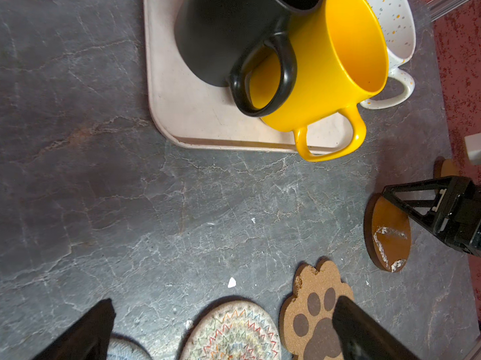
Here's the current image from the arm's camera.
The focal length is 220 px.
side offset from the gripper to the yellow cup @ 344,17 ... right by 10.4 centimetres
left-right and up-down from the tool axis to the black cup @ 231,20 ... right by 0.7 centimetres, up by 11.2 centimetres
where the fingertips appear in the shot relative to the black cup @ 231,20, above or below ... below
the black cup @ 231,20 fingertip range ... 16.4 centimetres
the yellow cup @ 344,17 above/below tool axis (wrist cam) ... up by 12.0 centimetres
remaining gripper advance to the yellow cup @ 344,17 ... 16.5 centimetres
